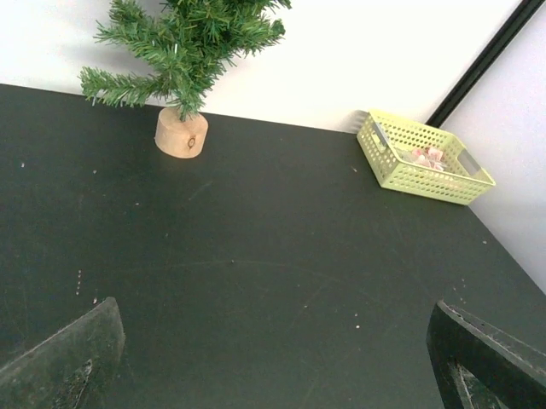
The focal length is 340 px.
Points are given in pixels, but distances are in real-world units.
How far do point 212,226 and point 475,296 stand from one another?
0.486 metres

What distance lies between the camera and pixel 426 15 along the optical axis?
2.325 ft

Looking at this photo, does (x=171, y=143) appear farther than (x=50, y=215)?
Yes

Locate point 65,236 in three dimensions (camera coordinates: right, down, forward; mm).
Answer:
(-250, 35, 396)

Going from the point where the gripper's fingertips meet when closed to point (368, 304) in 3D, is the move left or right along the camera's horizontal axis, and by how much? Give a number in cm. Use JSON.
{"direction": "right", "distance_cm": 14.0}

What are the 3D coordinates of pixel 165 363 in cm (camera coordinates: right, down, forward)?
(-11.2, 16.1, 34.2)

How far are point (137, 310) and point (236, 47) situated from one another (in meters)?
0.373

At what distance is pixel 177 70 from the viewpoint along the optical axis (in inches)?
15.03

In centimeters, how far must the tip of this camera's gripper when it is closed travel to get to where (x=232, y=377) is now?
30.4

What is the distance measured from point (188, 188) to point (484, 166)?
0.761 meters

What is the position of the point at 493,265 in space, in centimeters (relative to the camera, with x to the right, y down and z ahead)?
(45.9, 12.2, 69.0)

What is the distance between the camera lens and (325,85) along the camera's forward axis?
76.7 cm

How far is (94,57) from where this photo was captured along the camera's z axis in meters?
0.569

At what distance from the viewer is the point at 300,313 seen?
44.2cm

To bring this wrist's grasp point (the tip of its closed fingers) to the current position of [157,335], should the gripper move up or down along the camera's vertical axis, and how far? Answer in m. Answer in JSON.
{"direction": "down", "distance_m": 0.105}

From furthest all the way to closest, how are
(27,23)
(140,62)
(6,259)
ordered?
(140,62) → (27,23) → (6,259)

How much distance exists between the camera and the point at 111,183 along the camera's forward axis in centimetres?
47.5

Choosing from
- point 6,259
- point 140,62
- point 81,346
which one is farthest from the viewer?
point 140,62

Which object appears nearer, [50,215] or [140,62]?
[50,215]

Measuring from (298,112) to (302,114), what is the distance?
0.046 feet

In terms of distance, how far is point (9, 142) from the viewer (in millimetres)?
460

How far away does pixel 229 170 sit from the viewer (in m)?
0.588

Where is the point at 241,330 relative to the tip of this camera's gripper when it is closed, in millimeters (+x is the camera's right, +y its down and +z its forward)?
(-39, 114, 301)

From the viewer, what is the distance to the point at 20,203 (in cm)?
40.4

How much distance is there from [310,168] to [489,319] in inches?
16.55

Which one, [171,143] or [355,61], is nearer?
[171,143]

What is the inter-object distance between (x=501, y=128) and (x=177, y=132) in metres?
0.778
